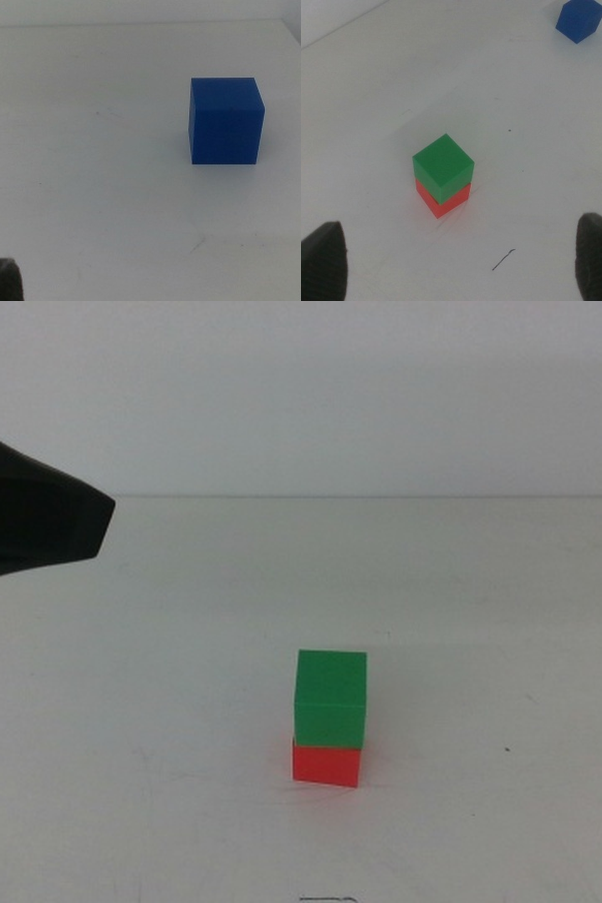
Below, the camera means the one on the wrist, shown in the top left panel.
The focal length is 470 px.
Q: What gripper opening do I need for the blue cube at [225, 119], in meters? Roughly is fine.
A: 0.05 meters
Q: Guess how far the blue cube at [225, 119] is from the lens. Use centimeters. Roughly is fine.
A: 35 centimeters
